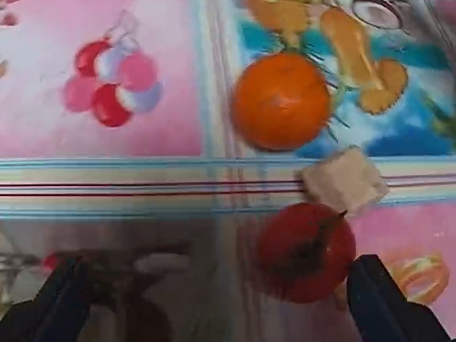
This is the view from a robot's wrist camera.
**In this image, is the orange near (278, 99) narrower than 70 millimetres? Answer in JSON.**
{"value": true}

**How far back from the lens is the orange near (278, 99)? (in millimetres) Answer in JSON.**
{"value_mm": 143}

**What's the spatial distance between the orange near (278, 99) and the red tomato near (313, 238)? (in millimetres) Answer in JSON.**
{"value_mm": 48}

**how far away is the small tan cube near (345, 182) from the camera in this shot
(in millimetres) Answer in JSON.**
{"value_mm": 137}

